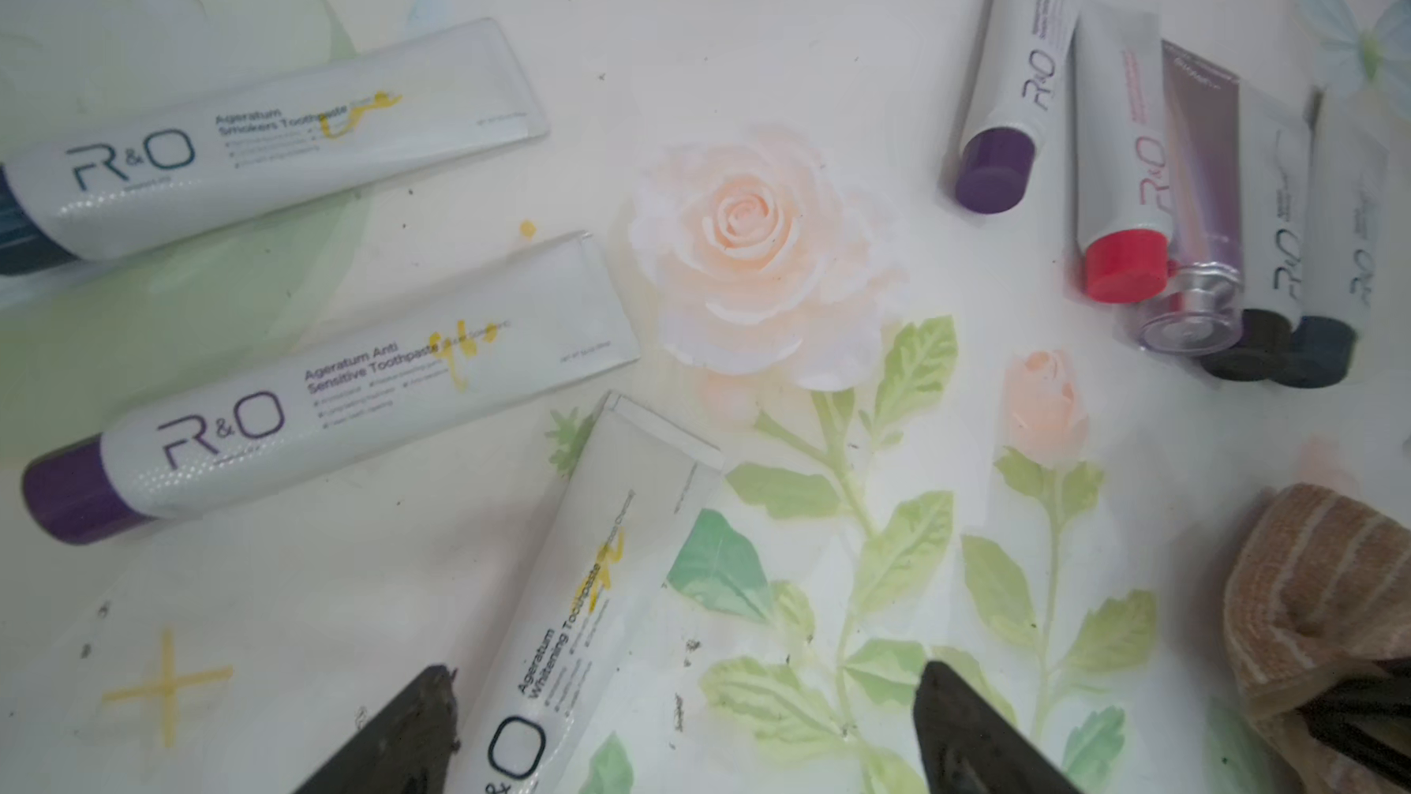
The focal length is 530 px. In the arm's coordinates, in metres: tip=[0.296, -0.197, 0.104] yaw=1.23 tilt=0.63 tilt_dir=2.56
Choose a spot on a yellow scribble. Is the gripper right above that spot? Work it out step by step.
Yellow scribble: at (609, 559)
Spot straight below the gripper: (657, 602)
Offset right in the picture ~ -0.016 m
Offset up in the picture ~ 0.015 m
Picture right, in the arm's axes = (cos(yaw), sin(yaw)) = (cos(1.23), sin(1.23)) = (0.334, 0.942)
Picture up, in the arm's axes = (-sin(yaw), cos(yaw)) = (-0.942, 0.334)
Move = offset right * picture right + offset up * picture up = -0.016 * (0.334, 0.942) + 0.015 * (-0.942, 0.334) = (-0.019, -0.010) m
Goal = tip + move = (0.296, -0.197) + (-0.019, -0.010) = (0.277, -0.207) m
Length of the move = sqrt((-0.019)**2 + (-0.010)**2) = 0.021 m
Lined up (within 0.02 m)? 0.021 >= 0.02, so no
